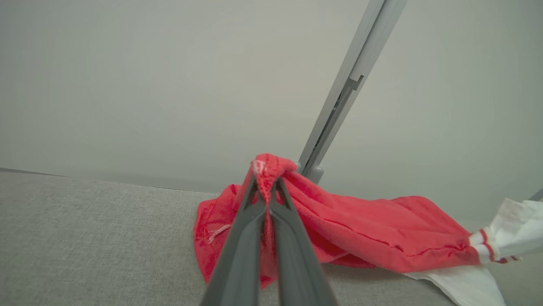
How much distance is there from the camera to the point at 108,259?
161 millimetres

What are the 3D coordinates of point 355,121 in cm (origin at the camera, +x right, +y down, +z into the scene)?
(22.1, -10.9, 54.5)

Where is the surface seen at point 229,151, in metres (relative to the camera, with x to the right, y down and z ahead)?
(-0.113, -0.031, 0.555)

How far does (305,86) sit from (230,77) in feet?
0.552

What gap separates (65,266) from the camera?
0.148 metres

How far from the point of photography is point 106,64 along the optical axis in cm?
39.2

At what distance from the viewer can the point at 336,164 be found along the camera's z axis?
630 millimetres

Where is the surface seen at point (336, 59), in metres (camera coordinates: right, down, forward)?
(0.141, -0.225, 0.447)

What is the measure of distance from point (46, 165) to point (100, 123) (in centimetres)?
21.3

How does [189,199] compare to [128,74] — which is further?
[128,74]

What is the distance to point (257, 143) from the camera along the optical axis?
551 mm

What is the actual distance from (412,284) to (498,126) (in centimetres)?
71.6

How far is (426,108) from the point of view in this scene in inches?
21.36

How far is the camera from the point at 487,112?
1.888 ft

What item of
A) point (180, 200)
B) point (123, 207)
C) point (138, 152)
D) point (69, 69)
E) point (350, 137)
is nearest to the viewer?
point (123, 207)

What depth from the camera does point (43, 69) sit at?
0.378 metres

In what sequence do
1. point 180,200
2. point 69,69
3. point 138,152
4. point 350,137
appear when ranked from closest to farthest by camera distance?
1. point 180,200
2. point 69,69
3. point 138,152
4. point 350,137

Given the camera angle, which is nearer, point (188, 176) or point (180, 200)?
point (180, 200)

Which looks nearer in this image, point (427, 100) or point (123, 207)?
point (123, 207)

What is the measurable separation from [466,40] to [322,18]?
1.147 feet

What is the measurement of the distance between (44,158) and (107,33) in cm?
37.3

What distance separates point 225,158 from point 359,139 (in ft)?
1.242

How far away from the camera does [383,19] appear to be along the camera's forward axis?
39.1cm
